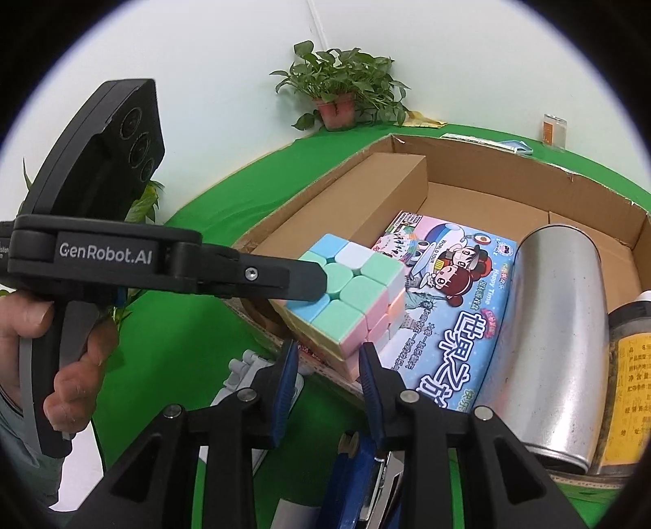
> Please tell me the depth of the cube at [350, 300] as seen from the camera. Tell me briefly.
The estimated depth of the cube at [350, 300] from the camera is 125 mm.
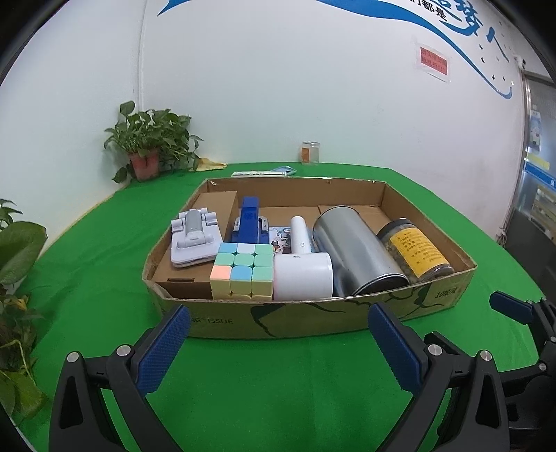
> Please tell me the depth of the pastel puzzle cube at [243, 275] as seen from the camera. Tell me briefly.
The estimated depth of the pastel puzzle cube at [243, 275] from the camera is 184 mm.
